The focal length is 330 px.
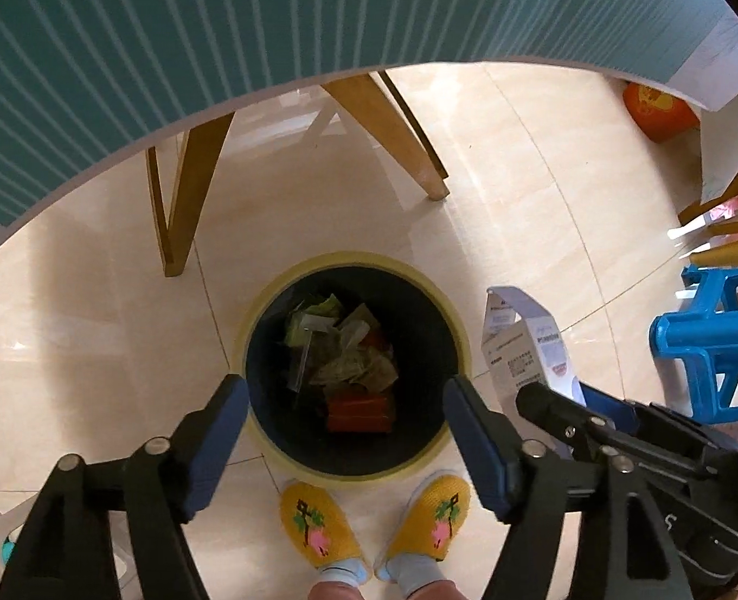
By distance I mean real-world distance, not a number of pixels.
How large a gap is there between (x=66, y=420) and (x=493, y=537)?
0.944 m

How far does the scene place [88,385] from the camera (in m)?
0.482

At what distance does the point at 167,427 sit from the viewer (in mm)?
498

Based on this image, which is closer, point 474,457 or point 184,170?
point 474,457

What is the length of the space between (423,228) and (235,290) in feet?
1.169

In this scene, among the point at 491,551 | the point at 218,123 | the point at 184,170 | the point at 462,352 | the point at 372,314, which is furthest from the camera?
the point at 491,551

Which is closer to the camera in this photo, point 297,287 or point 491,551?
point 297,287

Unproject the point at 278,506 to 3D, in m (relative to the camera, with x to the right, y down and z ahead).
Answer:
(-0.156, 0.375, 0.505)

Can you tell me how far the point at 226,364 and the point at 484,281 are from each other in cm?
48.8

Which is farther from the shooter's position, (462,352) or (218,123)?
(462,352)

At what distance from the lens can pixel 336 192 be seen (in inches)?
23.30

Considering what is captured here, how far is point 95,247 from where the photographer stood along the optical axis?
522 mm

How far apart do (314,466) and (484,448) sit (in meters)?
0.283

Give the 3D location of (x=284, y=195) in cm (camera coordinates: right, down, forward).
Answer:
(-15.3, -19.4, 58.0)

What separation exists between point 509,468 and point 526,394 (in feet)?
0.269

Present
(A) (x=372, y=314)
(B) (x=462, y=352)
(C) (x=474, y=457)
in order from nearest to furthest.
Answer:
(C) (x=474, y=457), (B) (x=462, y=352), (A) (x=372, y=314)

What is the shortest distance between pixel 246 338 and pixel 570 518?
2.764 ft

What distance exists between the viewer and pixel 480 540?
0.532 meters

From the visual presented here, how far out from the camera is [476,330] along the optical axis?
58.6 cm

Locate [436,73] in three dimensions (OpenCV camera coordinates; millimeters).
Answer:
(177, -547, 666)

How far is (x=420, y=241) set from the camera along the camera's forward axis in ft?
1.958

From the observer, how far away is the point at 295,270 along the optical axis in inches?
12.19

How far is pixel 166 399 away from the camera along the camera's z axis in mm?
506
